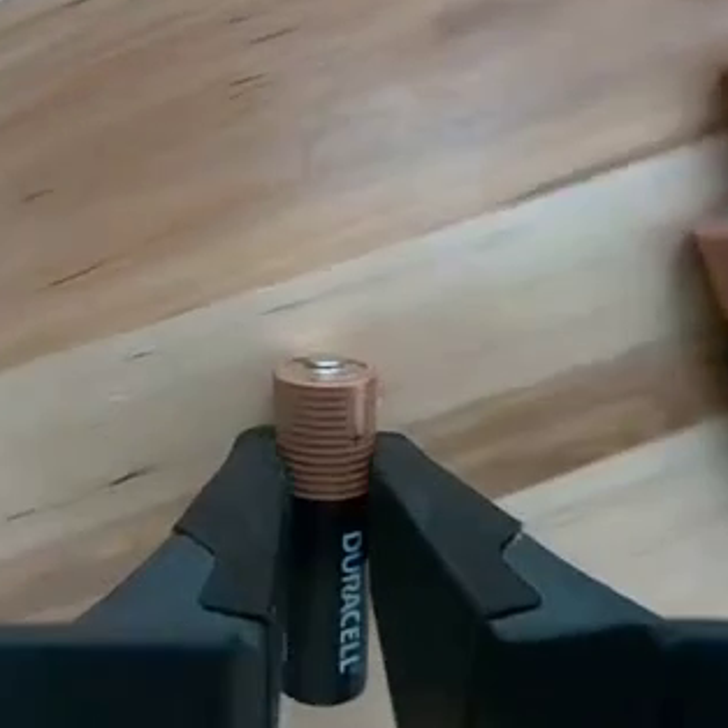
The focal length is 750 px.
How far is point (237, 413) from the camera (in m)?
0.10
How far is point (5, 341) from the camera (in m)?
0.09
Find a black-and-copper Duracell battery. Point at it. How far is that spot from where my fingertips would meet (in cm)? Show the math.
Where the fingertips would meet: at (331, 474), depth ≈ 11.0 cm
Black-and-copper Duracell battery: at (321, 383), depth ≈ 8.9 cm
Forward = object depth - fingertip depth = 8.9 - 11.0 = -2.1 cm
Right of the fingertips ≈ -0.3 cm
Down from the fingertips ≈ -1.4 cm
Distance = √(forward² + right² + down²) = √((-2.1)² + (-0.3)² + (-1.4)²) = 2.5 cm
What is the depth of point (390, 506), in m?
0.09
